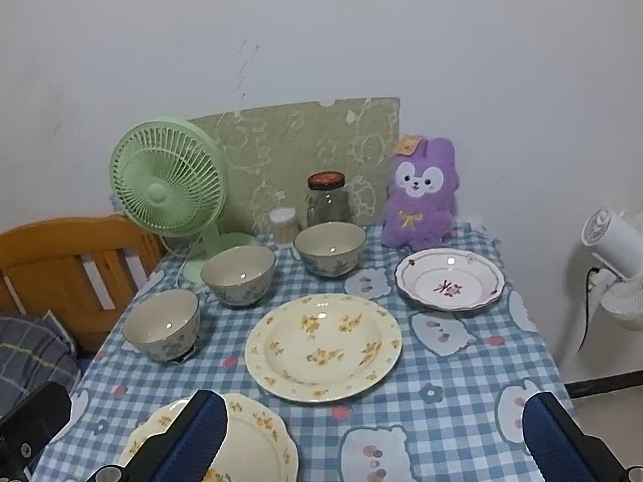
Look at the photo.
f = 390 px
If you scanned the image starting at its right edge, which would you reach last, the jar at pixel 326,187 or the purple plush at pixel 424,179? the jar
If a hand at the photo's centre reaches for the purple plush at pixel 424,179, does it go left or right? right
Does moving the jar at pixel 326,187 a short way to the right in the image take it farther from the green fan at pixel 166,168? yes
